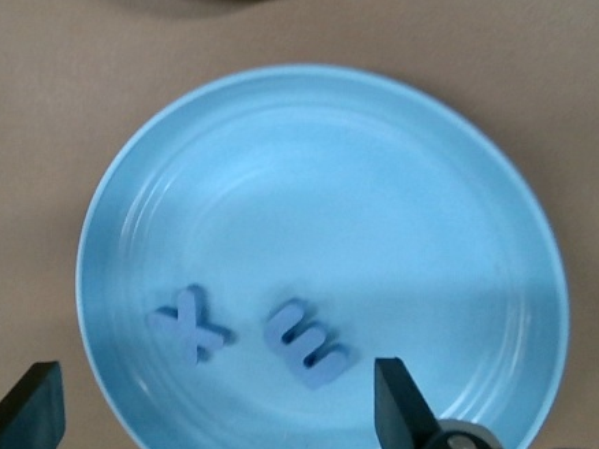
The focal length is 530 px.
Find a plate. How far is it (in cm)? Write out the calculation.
Position in the image: (324, 186)
Edges: (85, 345), (545, 219)
Size in pixels = √((545 - 85)² + (345 - 219)²) = 477 px
True size ≈ 19.9 cm
Distance from the camera = focal length · true size / size in pixels = 530 · 19.9 / 477 = 22.1 cm
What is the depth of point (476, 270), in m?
0.218
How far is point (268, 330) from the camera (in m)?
0.234
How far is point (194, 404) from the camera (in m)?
0.251
